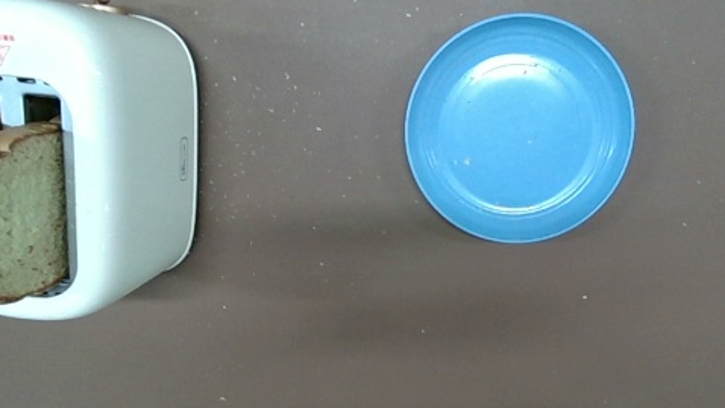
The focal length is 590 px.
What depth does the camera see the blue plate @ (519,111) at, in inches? 20.6 inches.
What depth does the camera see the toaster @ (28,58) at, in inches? 14.7 inches.
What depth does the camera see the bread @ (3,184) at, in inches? 13.7 inches.
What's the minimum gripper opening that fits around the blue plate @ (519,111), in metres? 0.198 metres.
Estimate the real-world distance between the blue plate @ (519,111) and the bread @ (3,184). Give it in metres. 0.391 metres.
